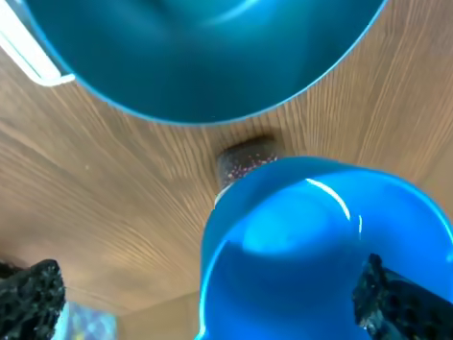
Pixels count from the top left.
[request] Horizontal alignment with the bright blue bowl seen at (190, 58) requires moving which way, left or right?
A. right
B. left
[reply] B
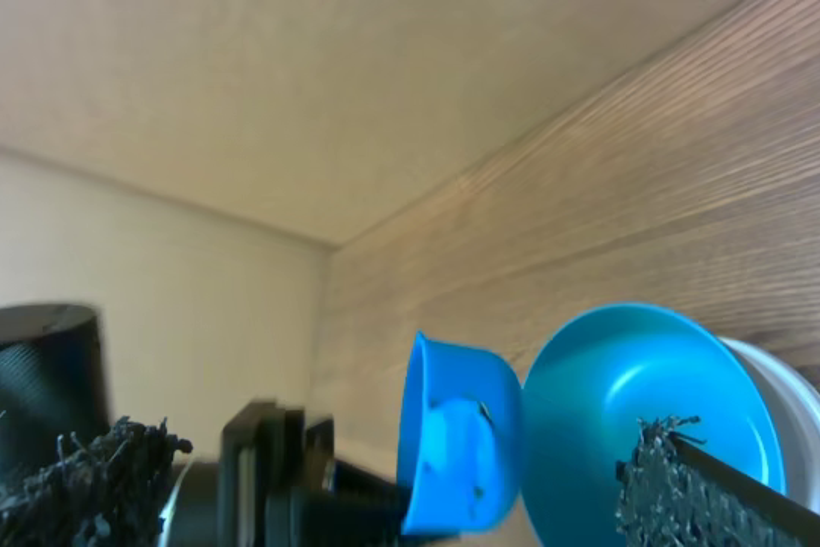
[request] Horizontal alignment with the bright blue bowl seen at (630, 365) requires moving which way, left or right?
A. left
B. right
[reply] B
